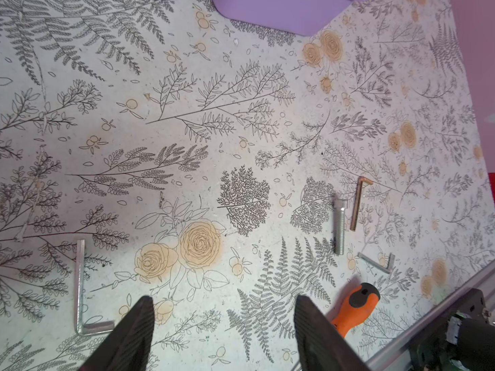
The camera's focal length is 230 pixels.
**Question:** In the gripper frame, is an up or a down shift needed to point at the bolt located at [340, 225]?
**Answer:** Move down.

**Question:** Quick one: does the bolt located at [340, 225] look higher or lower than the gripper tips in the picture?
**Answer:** The bolt located at [340, 225] is higher in the picture.

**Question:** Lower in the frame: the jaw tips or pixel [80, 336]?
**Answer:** Pixel [80, 336] is lower in the frame.

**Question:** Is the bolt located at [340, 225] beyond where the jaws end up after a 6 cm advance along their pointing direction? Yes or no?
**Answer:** Yes.

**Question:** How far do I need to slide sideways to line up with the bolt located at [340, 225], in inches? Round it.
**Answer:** 5 in to the right or so.

